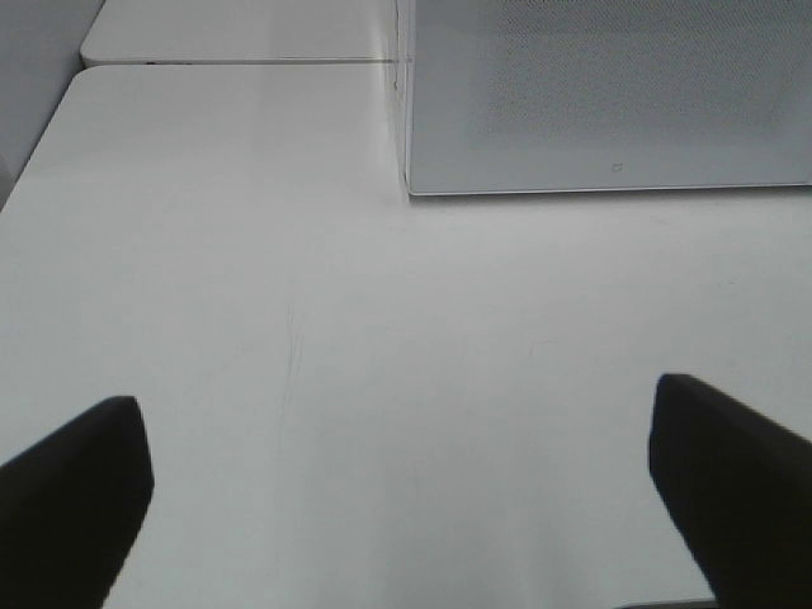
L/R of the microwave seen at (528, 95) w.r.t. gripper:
right
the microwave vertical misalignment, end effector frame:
up: 3.3 cm
